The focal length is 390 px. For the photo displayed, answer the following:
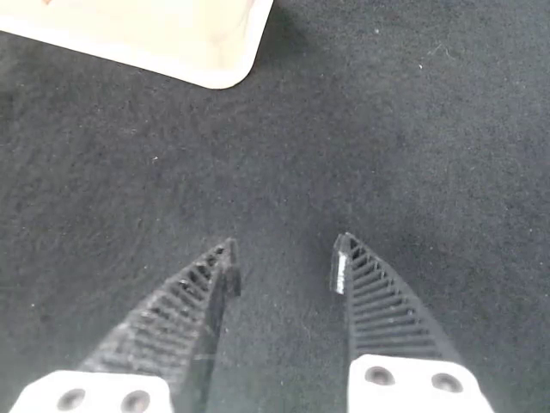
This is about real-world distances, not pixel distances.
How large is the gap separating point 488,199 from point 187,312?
16.0cm

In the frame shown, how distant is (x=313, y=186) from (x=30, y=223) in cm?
13.5

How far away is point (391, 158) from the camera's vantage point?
0.192 meters

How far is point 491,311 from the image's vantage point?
0.180 m

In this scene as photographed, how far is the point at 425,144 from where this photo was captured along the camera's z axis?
19.3cm

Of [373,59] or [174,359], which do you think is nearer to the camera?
[174,359]

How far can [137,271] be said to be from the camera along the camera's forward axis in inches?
7.11

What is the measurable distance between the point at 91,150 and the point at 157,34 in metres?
0.066

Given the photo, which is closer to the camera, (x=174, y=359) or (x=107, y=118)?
(x=174, y=359)

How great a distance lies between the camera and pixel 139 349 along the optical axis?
8.3 cm

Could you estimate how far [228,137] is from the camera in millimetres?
192

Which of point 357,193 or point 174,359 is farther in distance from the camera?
point 357,193

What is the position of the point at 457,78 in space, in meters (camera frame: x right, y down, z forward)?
(0.096, -0.062, 0.200)

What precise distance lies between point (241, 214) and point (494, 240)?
0.120 metres

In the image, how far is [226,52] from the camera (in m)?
0.196

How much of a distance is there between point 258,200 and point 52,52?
130 mm

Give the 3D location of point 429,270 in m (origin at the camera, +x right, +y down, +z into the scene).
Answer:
(0.075, 0.033, 0.183)

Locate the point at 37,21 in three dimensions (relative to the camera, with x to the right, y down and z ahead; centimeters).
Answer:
(-11.8, -9.1, 19.7)

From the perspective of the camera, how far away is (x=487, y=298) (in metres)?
0.181

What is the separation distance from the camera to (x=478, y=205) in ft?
0.618

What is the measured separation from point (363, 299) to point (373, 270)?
0.047ft
